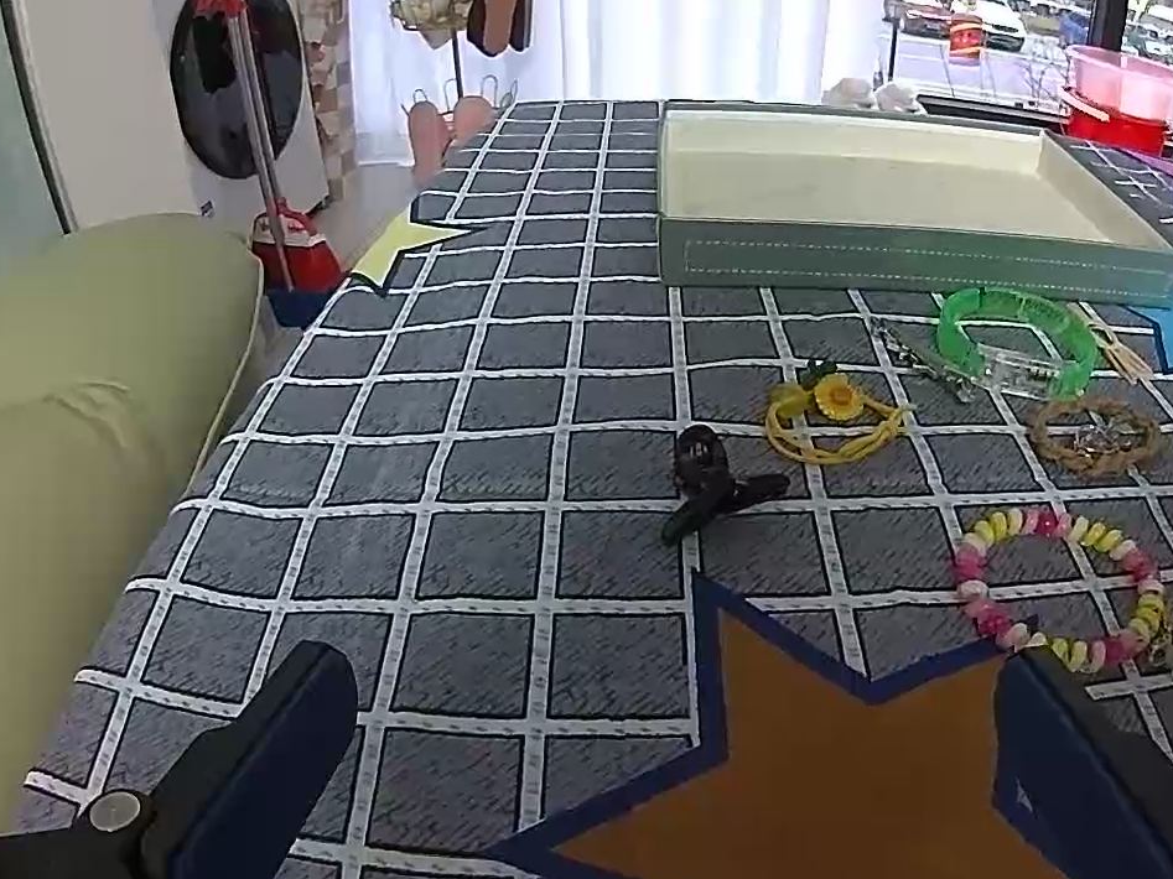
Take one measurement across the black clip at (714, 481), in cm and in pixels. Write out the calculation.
True span ≈ 3.2 cm
Opposite edges: (689, 424), (729, 514)
Apparent span = √((729 − 689)² + (514 − 424)²) = 98 px
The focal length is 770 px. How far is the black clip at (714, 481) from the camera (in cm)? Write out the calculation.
Depth = focal length × true span / apparent span = 770 × 3.2 / 98 = 25.1 cm
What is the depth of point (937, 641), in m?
0.200
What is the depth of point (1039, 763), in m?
0.087
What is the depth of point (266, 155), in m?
1.178
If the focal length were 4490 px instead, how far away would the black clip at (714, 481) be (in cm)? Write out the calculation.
Depth = focal length × true span / apparent span = 4490 × 3.2 / 98 = 146.6 cm
